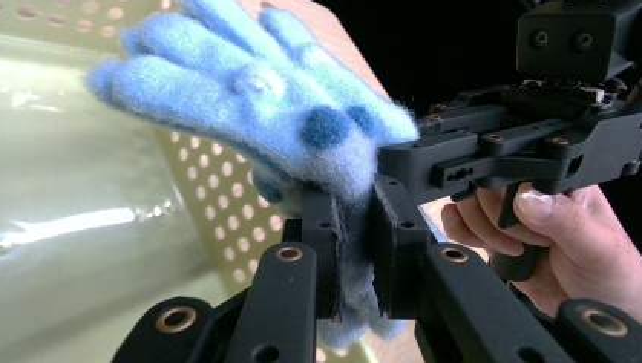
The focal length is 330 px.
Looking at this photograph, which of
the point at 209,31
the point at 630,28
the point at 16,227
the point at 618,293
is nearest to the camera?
the point at 209,31

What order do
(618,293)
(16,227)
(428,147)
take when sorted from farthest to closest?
(618,293) → (16,227) → (428,147)

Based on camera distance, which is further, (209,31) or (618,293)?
(618,293)

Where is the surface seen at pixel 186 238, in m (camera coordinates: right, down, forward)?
(-0.089, 0.038, 0.220)

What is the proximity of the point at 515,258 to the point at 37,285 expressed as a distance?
0.259 metres

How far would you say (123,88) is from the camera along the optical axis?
80 mm

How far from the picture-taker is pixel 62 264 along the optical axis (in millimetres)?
169

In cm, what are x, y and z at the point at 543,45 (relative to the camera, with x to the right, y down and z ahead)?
(11.2, -6.9, 16.6)

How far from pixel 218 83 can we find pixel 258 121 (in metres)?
0.015

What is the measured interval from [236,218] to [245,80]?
13.4cm

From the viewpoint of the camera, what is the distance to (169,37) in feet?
0.295

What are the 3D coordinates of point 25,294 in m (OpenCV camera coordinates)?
(-0.137, 0.053, 0.154)

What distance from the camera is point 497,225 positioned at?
18.3 cm

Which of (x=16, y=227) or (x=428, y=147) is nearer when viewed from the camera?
(x=428, y=147)

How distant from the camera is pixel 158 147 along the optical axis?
0.239 metres

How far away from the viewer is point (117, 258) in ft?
0.614

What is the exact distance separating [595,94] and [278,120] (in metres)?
0.154

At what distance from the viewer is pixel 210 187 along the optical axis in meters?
0.215

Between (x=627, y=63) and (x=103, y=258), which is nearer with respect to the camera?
(x=627, y=63)

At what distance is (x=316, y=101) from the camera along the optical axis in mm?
91

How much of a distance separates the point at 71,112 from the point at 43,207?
0.067 metres

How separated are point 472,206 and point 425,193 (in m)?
0.092

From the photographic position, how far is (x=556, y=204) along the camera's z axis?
0.149 meters
